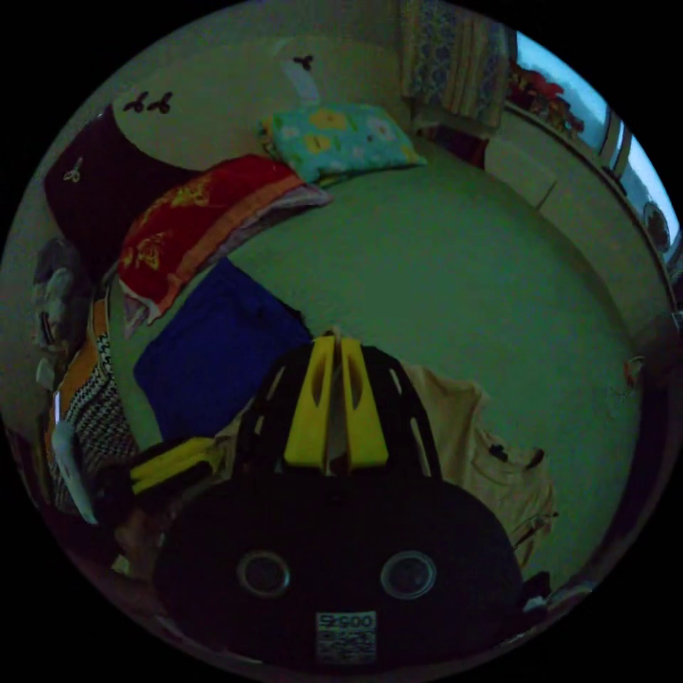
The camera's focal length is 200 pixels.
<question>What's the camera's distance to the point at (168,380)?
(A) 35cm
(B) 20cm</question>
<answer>(A) 35cm</answer>
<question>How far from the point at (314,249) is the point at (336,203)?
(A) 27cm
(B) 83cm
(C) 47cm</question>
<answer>(A) 27cm</answer>
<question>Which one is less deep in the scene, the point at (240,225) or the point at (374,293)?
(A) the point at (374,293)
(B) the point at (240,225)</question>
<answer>(A) the point at (374,293)</answer>
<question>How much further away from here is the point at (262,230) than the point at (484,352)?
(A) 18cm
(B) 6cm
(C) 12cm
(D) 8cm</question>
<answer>(A) 18cm</answer>
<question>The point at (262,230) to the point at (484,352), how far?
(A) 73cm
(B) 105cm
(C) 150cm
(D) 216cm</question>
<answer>(A) 73cm</answer>
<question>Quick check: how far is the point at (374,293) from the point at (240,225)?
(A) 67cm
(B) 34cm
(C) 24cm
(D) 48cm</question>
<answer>(D) 48cm</answer>
